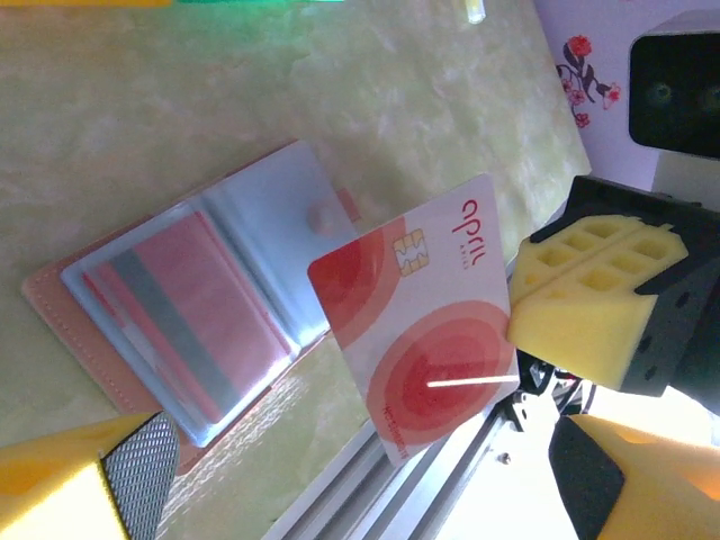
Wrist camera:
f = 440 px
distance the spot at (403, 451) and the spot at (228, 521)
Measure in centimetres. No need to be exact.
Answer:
roughly 12 cm
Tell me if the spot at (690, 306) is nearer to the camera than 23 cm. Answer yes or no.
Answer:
Yes
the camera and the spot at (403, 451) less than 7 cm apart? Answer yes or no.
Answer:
No
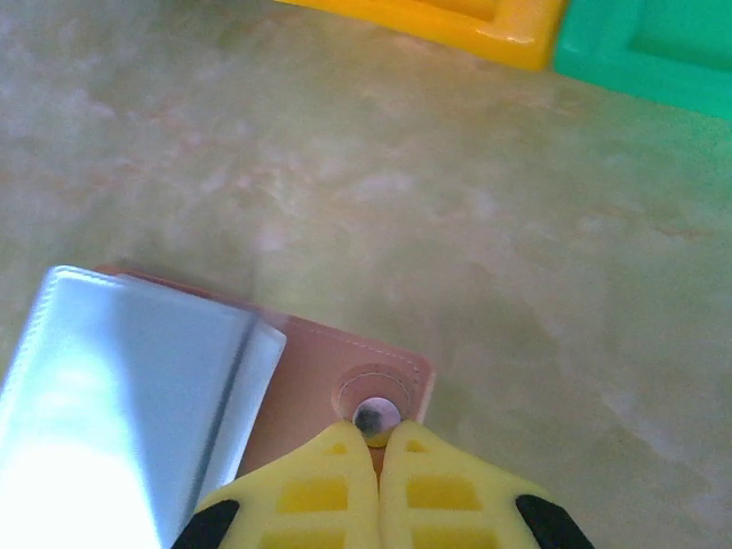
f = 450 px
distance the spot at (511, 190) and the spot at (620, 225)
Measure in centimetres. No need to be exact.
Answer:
roughly 3 cm
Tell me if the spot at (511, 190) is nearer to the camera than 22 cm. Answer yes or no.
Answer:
Yes
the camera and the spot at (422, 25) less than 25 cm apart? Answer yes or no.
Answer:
Yes
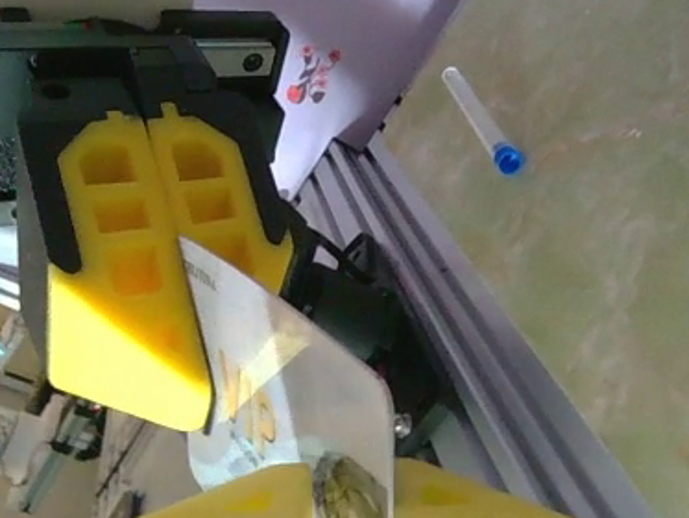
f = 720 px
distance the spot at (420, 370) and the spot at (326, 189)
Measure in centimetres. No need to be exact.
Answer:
roughly 32 cm
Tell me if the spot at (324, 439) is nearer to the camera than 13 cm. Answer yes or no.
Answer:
Yes
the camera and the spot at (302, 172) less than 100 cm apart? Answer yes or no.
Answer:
Yes
